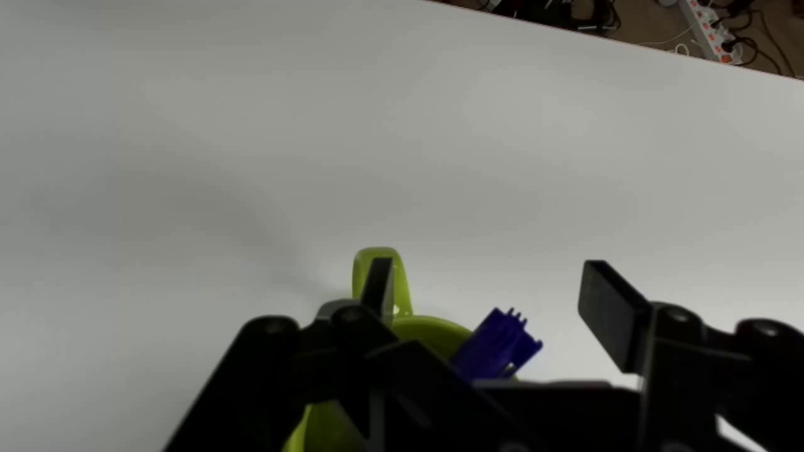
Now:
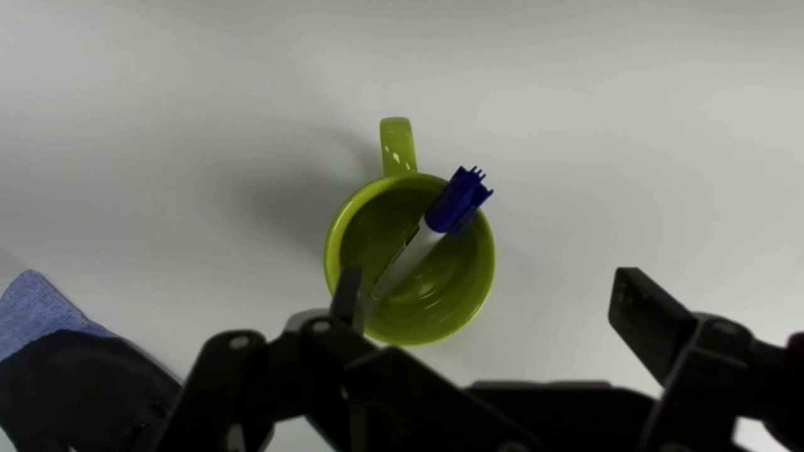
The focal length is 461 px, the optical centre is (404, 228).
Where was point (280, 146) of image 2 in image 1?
[194, 344]
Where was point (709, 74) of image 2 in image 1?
[661, 195]
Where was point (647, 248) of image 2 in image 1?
hidden
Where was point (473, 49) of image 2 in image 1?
[422, 197]
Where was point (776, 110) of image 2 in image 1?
[734, 222]
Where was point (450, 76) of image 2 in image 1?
[402, 228]
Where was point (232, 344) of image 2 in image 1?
on the gripper
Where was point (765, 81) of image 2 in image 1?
[713, 196]
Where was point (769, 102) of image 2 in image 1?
[724, 215]
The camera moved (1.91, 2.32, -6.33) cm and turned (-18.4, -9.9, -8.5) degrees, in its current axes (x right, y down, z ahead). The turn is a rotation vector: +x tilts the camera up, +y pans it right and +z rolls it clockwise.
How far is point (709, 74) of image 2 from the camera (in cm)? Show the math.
Same point in image 1: (661, 195)
Lens distortion: small
Corrected for the turn = (661, 195) rotated by (18.4, 9.9, 8.5) degrees = (817, 77)
Parallax in x = 817 − 709 = 108 px
Pixels from centre = 817 − 404 = 413 px
Depth = (focal length × move right − pixels from centre × move ahead) / parallax = (461 × 1.91 − 413 × (-6.33)) / 108 = (880.51 − (-2614.29)) / 108 = 3494.8 / 108 = 32.4 cm
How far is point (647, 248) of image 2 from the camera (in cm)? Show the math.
Same point in image 1: hidden, so can't triangulate
Depth by eye ≈ 32.4 cm
